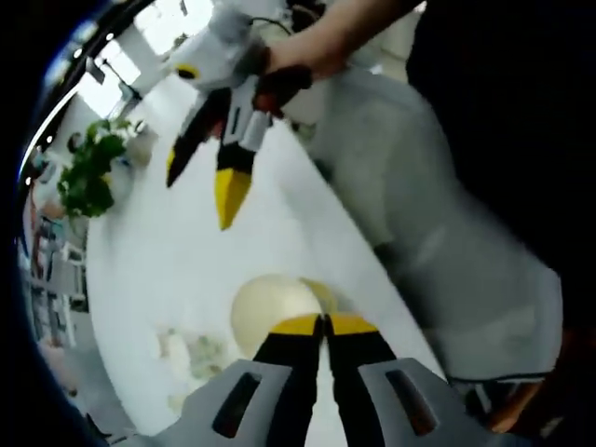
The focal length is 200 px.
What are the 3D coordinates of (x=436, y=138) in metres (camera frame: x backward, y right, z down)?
(-0.157, 0.117, -0.090)

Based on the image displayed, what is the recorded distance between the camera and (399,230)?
0.251 meters

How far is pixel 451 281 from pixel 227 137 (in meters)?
0.269

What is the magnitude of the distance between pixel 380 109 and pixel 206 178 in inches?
13.61

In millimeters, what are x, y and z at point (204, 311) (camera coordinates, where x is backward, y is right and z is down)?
(-274, -193, 140)

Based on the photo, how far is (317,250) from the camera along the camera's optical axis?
270mm

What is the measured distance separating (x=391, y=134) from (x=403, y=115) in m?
0.031

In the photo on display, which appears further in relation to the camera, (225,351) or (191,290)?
(191,290)

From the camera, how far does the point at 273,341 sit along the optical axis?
82 mm

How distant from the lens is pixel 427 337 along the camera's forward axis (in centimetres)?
22.5

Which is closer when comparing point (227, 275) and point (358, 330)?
point (358, 330)

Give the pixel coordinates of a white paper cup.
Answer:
(275, 312)

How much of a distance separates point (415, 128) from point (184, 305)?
0.439 metres

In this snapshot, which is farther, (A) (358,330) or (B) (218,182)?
(B) (218,182)

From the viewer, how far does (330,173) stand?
0.305m

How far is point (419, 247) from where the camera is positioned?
22.7cm

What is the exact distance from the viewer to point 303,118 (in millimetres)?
751

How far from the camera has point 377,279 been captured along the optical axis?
24.5 centimetres
